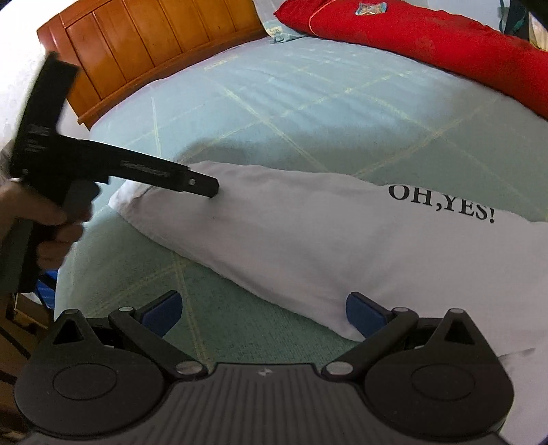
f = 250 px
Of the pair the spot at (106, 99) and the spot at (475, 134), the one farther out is the spot at (106, 99).
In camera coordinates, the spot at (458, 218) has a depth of 141 mm.
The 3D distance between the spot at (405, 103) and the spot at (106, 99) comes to 1044 mm.
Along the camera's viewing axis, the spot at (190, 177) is 200 mm out.
